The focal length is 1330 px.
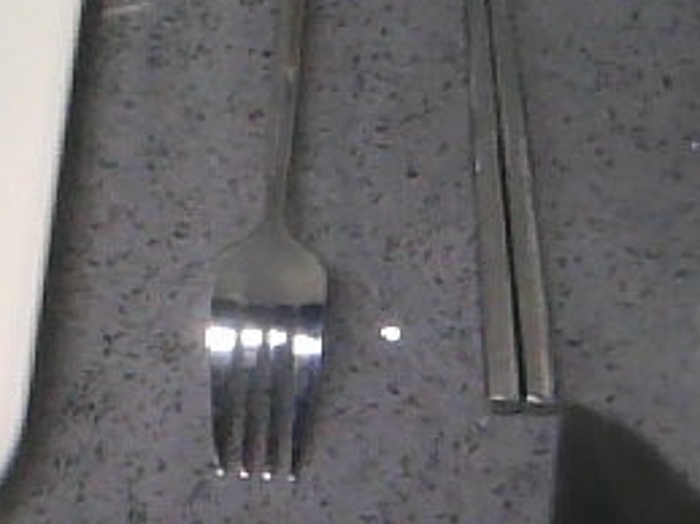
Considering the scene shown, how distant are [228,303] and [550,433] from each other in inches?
2.77

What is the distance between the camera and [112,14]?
32.4cm

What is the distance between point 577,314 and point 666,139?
0.172ft

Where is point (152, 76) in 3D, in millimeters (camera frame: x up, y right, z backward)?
(44, -47, -315)

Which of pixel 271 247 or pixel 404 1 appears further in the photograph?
pixel 404 1

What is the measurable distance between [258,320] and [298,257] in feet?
0.055

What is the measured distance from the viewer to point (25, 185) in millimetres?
295

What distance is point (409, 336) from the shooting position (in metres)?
0.286

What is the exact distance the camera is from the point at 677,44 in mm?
330

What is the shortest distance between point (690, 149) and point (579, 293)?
0.048 m

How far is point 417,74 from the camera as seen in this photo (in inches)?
12.63

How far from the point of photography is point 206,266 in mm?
291

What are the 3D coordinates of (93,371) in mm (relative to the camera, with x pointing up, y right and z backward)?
(-23, -54, -276)

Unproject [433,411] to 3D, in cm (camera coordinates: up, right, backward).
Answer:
(-3.0, 1.7, -27.8)

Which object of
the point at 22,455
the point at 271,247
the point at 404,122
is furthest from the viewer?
the point at 404,122

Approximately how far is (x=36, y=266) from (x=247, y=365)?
5.0cm

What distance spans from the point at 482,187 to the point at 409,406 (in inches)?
2.21

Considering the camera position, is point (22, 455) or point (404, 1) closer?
point (22, 455)

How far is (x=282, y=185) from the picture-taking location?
300 mm

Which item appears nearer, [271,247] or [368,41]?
[271,247]

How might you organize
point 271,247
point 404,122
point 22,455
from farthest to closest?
point 404,122 → point 271,247 → point 22,455

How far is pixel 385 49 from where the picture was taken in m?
0.324

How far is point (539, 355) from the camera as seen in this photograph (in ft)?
0.928
